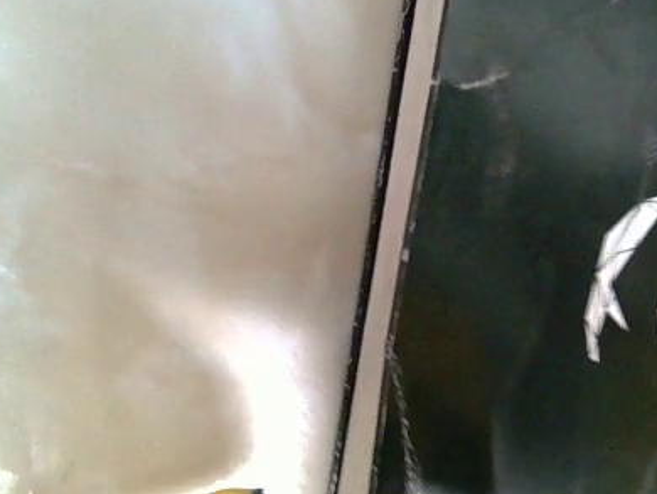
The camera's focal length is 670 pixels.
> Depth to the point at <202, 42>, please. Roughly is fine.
~9 centimetres
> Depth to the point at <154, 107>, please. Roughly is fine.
~9 centimetres
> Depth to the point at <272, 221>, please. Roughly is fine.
~9 centimetres
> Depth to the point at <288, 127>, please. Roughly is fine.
~9 centimetres
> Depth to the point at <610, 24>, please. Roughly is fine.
~8 centimetres
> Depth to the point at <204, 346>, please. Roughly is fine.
~10 centimetres
